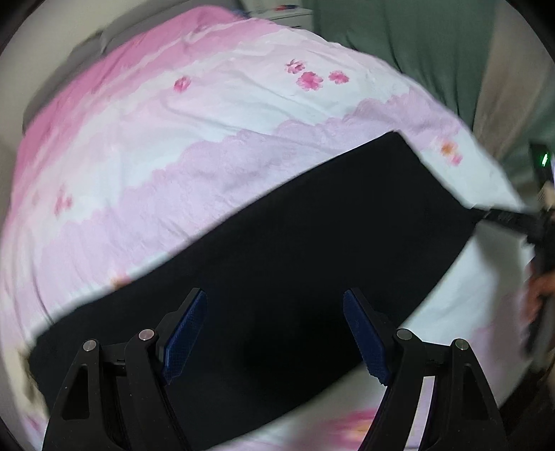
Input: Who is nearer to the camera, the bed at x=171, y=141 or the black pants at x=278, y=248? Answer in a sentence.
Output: Between the bed at x=171, y=141 and the black pants at x=278, y=248, the one closer to the camera is the black pants.
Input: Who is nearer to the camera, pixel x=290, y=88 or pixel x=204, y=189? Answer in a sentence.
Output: Between pixel x=290, y=88 and pixel x=204, y=189, the one closer to the camera is pixel x=204, y=189.
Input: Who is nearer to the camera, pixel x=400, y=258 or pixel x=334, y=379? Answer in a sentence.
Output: Between pixel x=400, y=258 and pixel x=334, y=379, the one closer to the camera is pixel x=334, y=379.
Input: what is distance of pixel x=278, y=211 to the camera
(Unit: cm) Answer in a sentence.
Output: Relative to the camera, pixel x=278, y=211 sits at a depth of 24.0 cm.
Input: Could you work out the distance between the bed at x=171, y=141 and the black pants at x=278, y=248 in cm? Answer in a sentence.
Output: Taking depth into account, the bed at x=171, y=141 and the black pants at x=278, y=248 are 24.3 cm apart.
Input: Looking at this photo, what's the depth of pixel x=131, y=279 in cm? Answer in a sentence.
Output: The distance between the lens and pixel x=131, y=279 is 23.6 cm.
